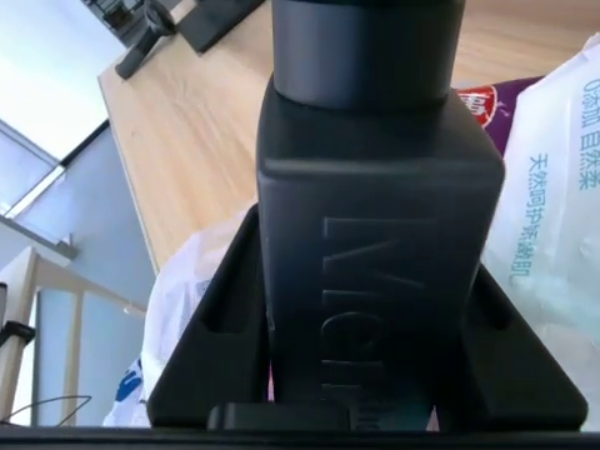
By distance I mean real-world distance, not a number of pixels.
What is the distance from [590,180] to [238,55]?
1.806 ft

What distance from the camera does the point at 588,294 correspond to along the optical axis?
4.29 inches

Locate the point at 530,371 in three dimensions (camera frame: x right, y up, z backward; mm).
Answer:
(41, -26, -71)

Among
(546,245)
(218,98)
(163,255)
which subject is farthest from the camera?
(218,98)

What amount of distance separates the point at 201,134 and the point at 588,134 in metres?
0.434

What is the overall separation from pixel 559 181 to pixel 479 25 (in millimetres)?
307

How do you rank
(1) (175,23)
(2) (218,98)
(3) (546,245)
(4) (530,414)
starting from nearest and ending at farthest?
(4) (530,414) → (3) (546,245) → (2) (218,98) → (1) (175,23)

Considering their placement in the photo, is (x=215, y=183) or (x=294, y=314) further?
(x=215, y=183)

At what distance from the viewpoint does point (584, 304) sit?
109mm

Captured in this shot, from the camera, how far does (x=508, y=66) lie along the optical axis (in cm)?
32.6

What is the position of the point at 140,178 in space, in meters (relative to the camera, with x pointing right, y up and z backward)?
(-0.198, 0.058, -0.513)

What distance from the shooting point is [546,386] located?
0.068 metres

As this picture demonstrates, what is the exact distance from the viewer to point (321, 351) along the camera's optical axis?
0.078m

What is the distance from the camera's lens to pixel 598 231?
0.116 meters

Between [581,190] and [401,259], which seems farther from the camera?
[581,190]

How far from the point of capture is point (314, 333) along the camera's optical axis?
0.075 meters

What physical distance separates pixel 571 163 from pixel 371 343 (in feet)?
0.350

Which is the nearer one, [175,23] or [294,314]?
[294,314]

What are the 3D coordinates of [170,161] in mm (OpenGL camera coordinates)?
(-156, 76, -499)

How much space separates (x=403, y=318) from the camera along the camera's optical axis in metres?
0.072

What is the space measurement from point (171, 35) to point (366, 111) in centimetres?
85.5

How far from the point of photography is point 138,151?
0.561 m
